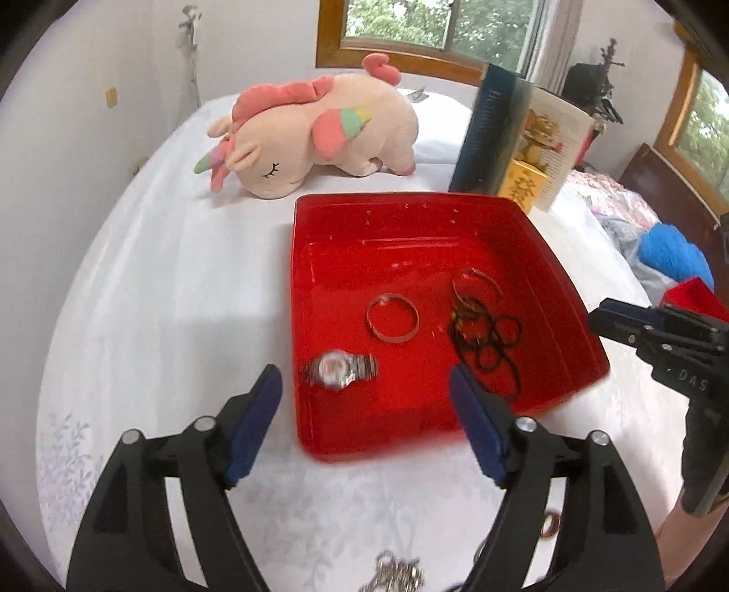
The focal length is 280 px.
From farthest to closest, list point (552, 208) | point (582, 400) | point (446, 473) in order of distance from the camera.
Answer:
point (552, 208)
point (582, 400)
point (446, 473)

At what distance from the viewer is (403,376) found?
8.91 inches

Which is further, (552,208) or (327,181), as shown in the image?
(552,208)

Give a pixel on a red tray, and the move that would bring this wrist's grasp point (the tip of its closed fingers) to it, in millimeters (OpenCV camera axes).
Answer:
(410, 223), offset (50, -120, 171)

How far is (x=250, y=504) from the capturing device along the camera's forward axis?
15.4cm

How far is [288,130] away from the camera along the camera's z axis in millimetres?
268

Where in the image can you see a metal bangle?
(391,317)

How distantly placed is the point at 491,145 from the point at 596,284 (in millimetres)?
257

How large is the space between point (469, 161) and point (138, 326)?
452 mm

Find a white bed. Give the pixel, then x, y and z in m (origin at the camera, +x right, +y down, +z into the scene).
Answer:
(159, 296), at (-0.229, -0.004, 0.250)

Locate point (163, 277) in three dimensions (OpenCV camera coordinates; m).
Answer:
(-0.237, -0.026, 0.265)

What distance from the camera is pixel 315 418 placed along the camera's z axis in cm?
19.9

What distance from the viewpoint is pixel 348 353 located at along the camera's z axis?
234 mm

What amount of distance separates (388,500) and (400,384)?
0.315 ft

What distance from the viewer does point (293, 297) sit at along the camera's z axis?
18.9 centimetres

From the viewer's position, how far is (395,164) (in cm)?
38.9

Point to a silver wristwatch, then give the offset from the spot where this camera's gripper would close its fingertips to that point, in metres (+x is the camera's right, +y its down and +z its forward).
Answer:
(341,370), offset (-0.019, 0.020, 0.081)

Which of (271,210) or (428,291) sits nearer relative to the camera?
(428,291)

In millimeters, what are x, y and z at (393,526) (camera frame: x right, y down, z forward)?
(21, 165, 154)

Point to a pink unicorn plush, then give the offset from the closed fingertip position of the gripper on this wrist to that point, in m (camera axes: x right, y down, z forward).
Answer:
(315, 136), offset (-0.057, -0.221, 0.147)

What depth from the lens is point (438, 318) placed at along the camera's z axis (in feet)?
0.859

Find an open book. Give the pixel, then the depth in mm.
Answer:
[501,136], 293 mm

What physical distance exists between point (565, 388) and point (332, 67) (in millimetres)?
1806
